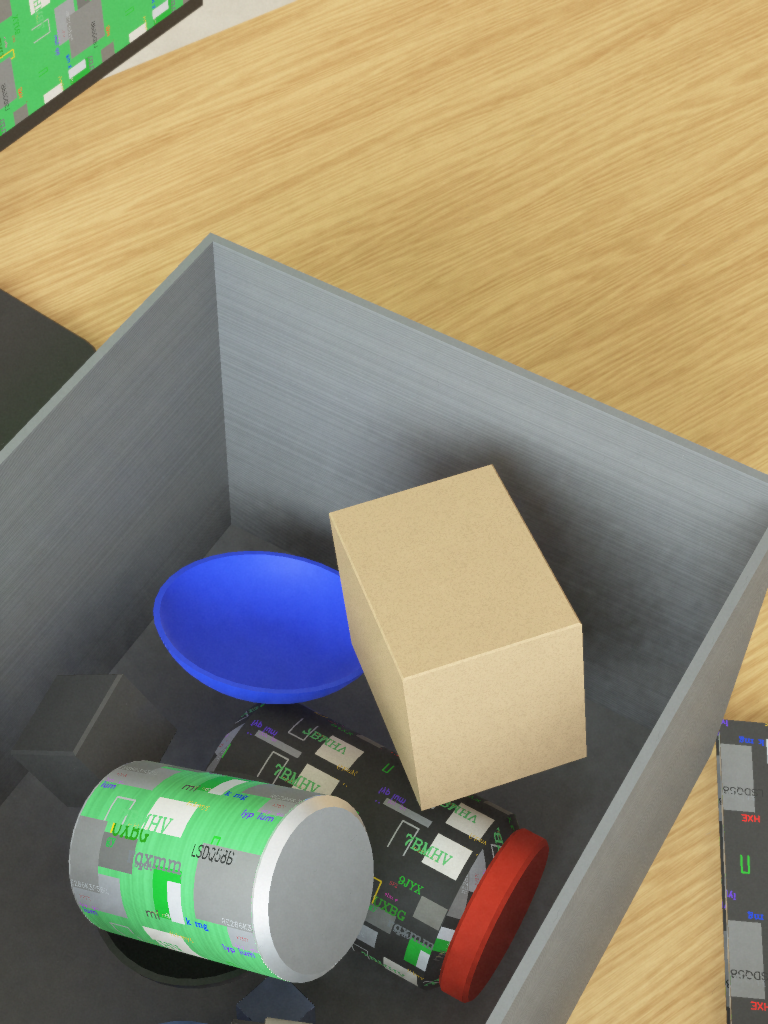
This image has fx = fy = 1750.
Question: Figure out the length of the can. Report lengths in mm.
Answer: 126mm

Question: Which is more close to camera, the bowl located at (x=259, y=626) or the can?
Answer: The can

Question: Can you measure the bowl located at (x=259, y=626) to the box located at (x=462, y=635) in mm?
Answer: 188mm

Question: width of the can in mm?
Answer: 72mm

